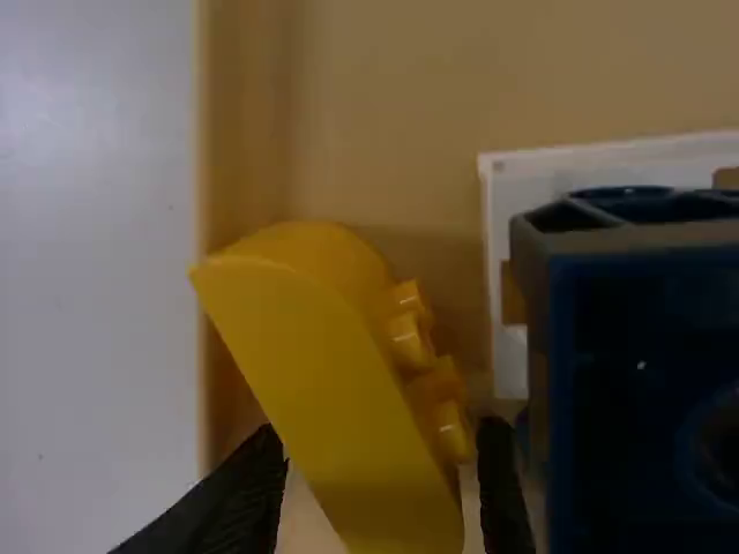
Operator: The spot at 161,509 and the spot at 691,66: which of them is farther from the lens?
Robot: That's the spot at 161,509.
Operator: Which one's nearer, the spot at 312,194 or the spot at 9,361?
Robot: That's the spot at 312,194.
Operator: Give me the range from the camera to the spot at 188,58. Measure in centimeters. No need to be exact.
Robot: Roughly 9cm from the viewpoint.
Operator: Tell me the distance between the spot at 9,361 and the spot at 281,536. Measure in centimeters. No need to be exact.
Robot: I'd say 8cm.
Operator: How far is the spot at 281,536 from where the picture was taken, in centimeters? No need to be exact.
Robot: It's about 11cm away.
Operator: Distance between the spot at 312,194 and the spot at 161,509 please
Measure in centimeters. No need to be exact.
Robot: I get 9cm.
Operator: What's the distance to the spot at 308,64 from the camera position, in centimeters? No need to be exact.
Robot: That's 8cm.
